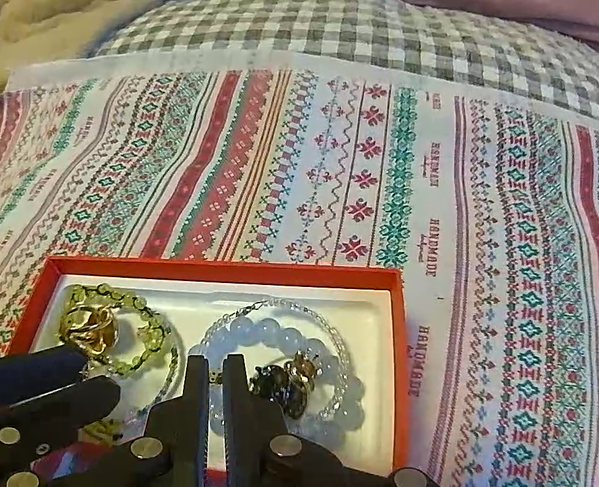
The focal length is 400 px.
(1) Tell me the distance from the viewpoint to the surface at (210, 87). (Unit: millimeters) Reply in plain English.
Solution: Relative to the camera, the surface at (210, 87) sits at a depth of 343mm.
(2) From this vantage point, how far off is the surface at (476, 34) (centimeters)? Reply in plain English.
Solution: The distance from the camera to the surface at (476, 34) is 38.0cm.
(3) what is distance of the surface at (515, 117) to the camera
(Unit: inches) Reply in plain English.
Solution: In this image, the depth of the surface at (515, 117) is roughly 11.7in.
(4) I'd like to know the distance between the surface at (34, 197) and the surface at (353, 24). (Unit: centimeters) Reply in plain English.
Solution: The surface at (34, 197) and the surface at (353, 24) sit about 36.0cm from each other.
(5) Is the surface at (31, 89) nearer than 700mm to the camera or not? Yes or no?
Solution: Yes.
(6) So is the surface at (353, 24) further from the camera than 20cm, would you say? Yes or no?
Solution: Yes.
